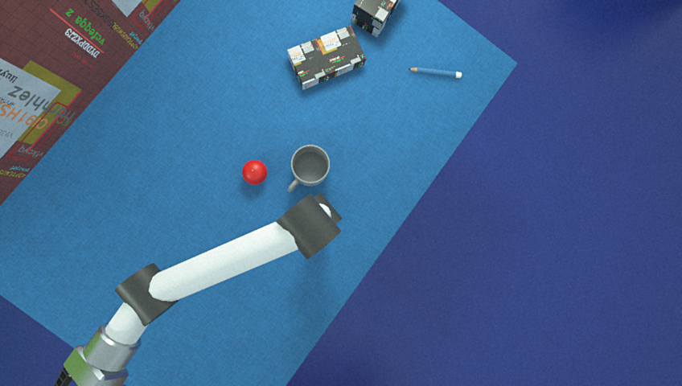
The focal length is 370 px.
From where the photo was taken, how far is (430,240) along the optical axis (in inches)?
73.38

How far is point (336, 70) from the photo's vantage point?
910 mm

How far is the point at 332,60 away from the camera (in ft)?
2.99

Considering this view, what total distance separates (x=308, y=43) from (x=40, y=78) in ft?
1.85

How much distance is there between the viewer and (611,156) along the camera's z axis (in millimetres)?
1987

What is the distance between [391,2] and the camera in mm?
898

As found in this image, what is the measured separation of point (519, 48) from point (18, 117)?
2129 mm

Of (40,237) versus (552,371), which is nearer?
(40,237)

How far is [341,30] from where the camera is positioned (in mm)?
919

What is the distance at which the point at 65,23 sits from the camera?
2.285 ft

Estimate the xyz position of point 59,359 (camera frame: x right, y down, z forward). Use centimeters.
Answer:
(-128.0, 75.4, 166.9)

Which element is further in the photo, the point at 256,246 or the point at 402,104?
the point at 402,104

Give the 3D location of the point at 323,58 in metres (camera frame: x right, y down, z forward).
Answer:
(-0.043, -0.333, 0.910)

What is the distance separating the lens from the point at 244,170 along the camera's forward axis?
86.6 centimetres

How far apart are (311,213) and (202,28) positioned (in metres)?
0.69

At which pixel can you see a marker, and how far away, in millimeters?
[436, 72], 963 millimeters

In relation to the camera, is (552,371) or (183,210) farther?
(552,371)

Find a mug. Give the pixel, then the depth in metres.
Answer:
[309, 166], 0.924 metres

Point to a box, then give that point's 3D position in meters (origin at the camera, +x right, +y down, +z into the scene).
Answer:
[326, 57], at (-0.035, -0.336, 0.910)

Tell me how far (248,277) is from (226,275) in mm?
386
